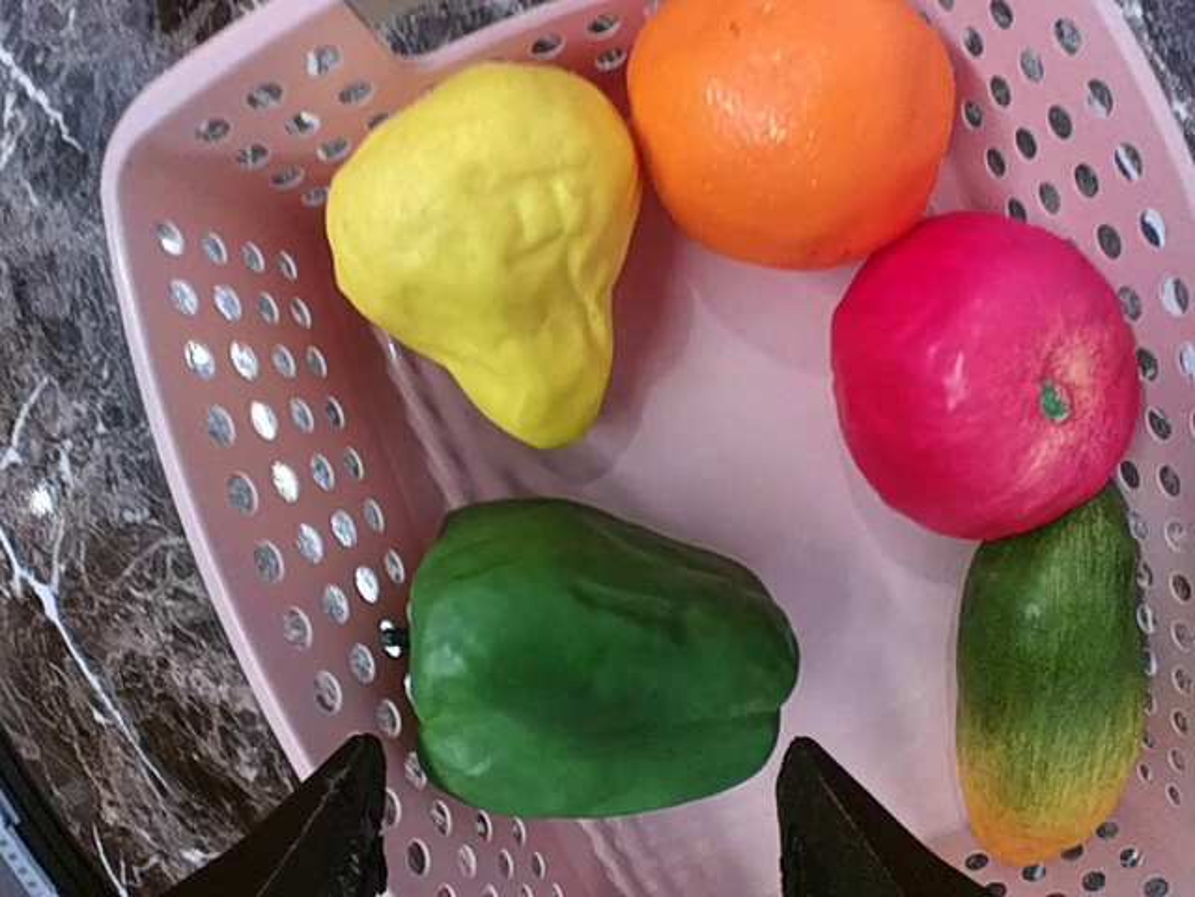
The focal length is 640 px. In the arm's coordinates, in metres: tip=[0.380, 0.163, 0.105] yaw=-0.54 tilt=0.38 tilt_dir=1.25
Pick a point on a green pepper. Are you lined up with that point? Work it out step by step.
Green pepper: at (604, 668)
Where the gripper would land: (594, 705)
Error right in the image ≈ 0.001 m
Error up in the image ≈ 0.008 m
Image right, in the arm's axes = (cos(yaw), sin(yaw)) = (cos(-0.54), sin(-0.54)) = (0.858, -0.514)
Image up, in the arm's axes = (-sin(yaw), cos(yaw)) = (0.514, 0.858)
Move = error right × image right + error up × image up = 0.001 × (0.858, -0.514) + 0.008 × (0.514, 0.858) = (0.005, 0.006) m
Goal = tip + move = (0.380, 0.163) + (0.005, 0.006) = (0.385, 0.169) m
Length of the move = √(0.005² + 0.006²) = 0.008 m
Lined up (within 0.02 m)? 0.008 < 0.02, so yes
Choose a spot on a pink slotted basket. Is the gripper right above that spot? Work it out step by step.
Pink slotted basket: at (318, 447)
Where the gripper would land: (594, 705)
Error right in the image ≈ -0.071 m
Error up in the image ≈ 0.049 m
Image right, in the arm's axes = (cos(yaw), sin(yaw)) = (cos(-0.54), sin(-0.54)) = (0.858, -0.514)
Image up, in the arm's axes = (-sin(yaw), cos(yaw)) = (0.514, 0.858)
Move = error right × image right + error up × image up = -0.071 × (0.858, -0.514) + 0.049 × (0.514, 0.858) = (-0.036, 0.079) m
Goal = tip + move = (0.380, 0.163) + (-0.036, 0.079) = (0.344, 0.242) m
Length of the move = √((-0.036)² + 0.079²) = 0.087 m
Lined up (within 0.02 m)? 0.087 ≥ 0.02, so no
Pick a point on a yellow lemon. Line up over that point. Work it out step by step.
Yellow lemon: at (482, 213)
Where the gripper would land: (594, 705)
Error right in the image ≈ -0.020 m
Error up in the image ≈ 0.094 m
Image right, in the arm's axes = (cos(yaw), sin(yaw)) = (cos(-0.54), sin(-0.54)) = (0.858, -0.514)
Image up, in the arm's axes = (-sin(yaw), cos(yaw)) = (0.514, 0.858)
Move = error right × image right + error up × image up = -0.020 × (0.858, -0.514) + 0.094 × (0.514, 0.858) = (0.031, 0.091) m
Goal = tip + move = (0.380, 0.163) + (0.031, 0.091) = (0.411, 0.254) m
Length of the move = √(0.031² + 0.091²) = 0.096 m
Lined up already (within 0.02 m)? 0.096 ≥ 0.02, so no
